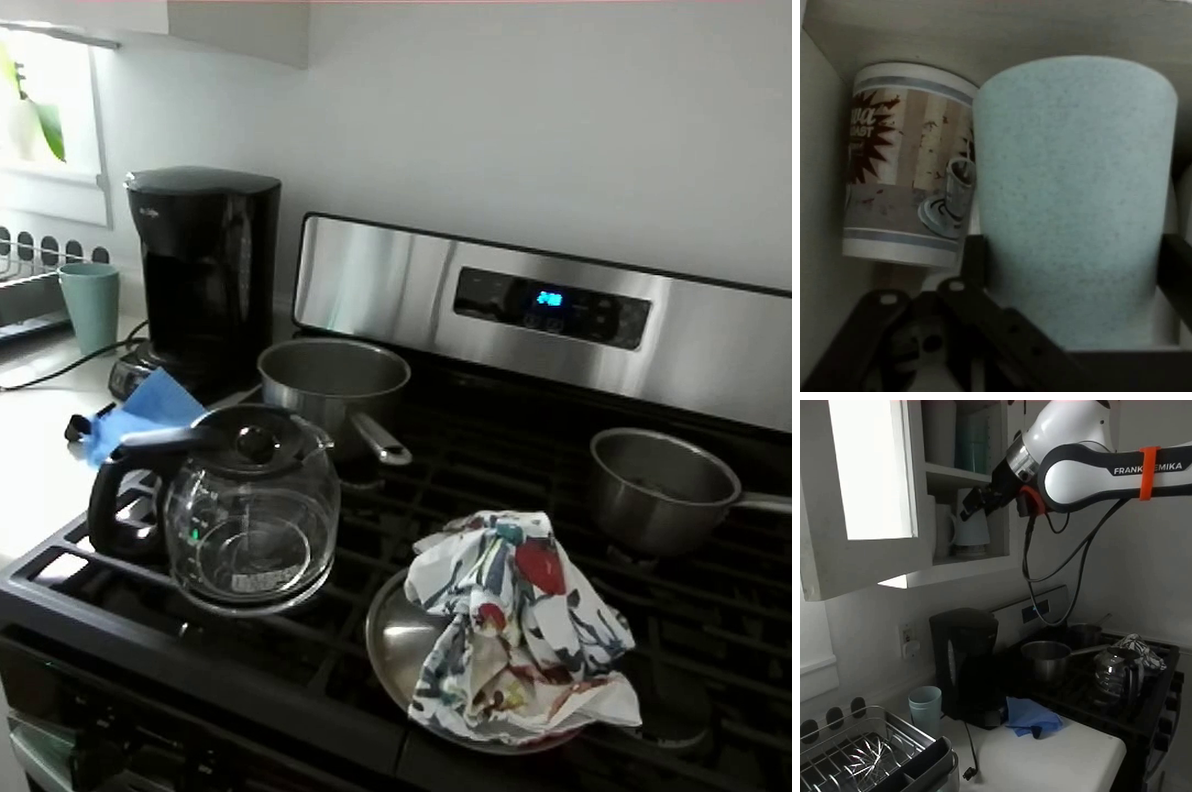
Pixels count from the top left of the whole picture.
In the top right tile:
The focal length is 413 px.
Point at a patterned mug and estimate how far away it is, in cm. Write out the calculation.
Location: (903, 163)
Edge pixels: (905, 263), (917, 64)
Span in pixels = sqrt((917 - 905)^2 + (263 - 64)^2) = 199 px
Real span: about 11.3 cm
Depth = focal length * real span / span in pixels = 413 * 11.3 / 199 = 23.5 cm
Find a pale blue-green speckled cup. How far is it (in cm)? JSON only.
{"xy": [1075, 168], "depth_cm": 14.0}
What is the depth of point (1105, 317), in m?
0.148
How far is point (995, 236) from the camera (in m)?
0.157
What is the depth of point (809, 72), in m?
0.228
